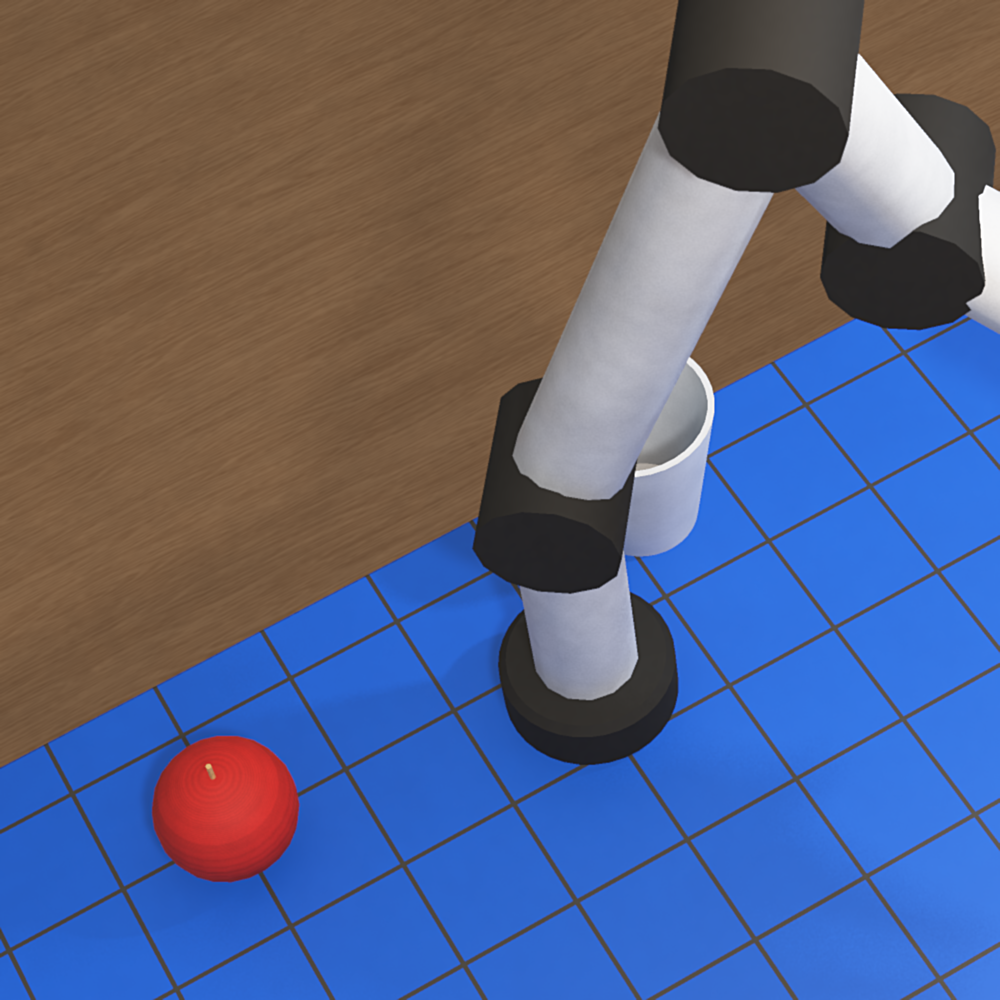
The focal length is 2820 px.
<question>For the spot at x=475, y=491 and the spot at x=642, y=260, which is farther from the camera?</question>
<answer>spot at x=475, y=491</answer>
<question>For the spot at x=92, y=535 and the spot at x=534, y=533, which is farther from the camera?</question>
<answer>spot at x=92, y=535</answer>
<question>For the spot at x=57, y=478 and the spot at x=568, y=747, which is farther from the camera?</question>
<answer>spot at x=57, y=478</answer>
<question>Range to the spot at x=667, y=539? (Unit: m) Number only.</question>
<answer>1.38</answer>
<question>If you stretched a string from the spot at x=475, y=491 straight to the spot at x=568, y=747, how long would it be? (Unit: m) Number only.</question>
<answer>1.04</answer>
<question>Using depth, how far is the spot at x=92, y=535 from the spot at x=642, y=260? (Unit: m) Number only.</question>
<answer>1.39</answer>
